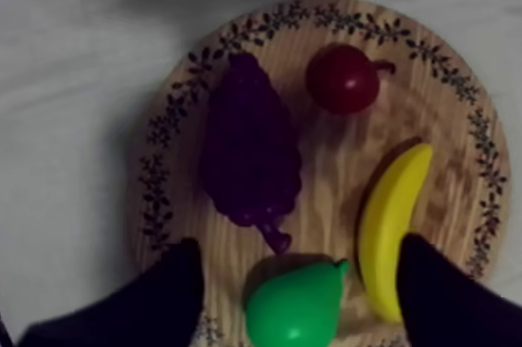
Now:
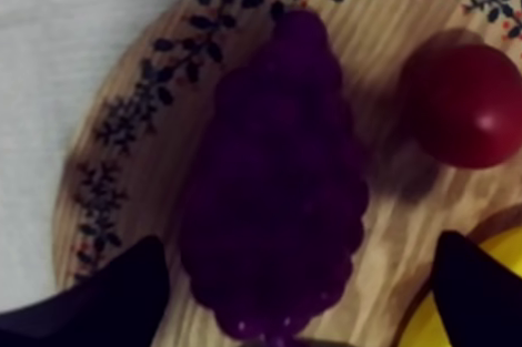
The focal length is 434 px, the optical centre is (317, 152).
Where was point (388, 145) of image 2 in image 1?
[309, 116]
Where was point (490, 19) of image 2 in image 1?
[350, 32]
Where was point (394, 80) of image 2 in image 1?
[302, 79]
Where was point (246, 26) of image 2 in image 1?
[217, 68]
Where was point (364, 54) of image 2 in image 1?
[282, 69]
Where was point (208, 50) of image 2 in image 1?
[200, 84]
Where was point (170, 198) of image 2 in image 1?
[194, 169]
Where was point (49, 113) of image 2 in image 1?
[116, 137]
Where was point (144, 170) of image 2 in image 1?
[177, 155]
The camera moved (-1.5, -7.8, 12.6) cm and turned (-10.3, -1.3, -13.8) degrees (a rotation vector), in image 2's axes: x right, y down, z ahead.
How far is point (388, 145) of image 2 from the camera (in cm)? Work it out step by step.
Match in image 1: (309, 116)
Lens distortion: small
Corrected for the turn = (309, 116) rotated by (10.3, 1.3, 13.8) degrees = (337, 36)
Disparity in y = 36 - 145 = -109 px
Pixels from centre = 36 - 152 = -116 px
Depth = (focal length * move down - pixels from centre * move ahead) / disparity = (434 * (-7.8) - (-116) * 12.6) / (-109) = (-3385.2 - (-1461.6)) / (-109) = -1923.6 / (-109) = 17.6 cm
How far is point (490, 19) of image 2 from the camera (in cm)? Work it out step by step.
Match in image 1: (350, 32)
Lens distortion: too large to triangulate
Depth by eye ~ 16.7 cm
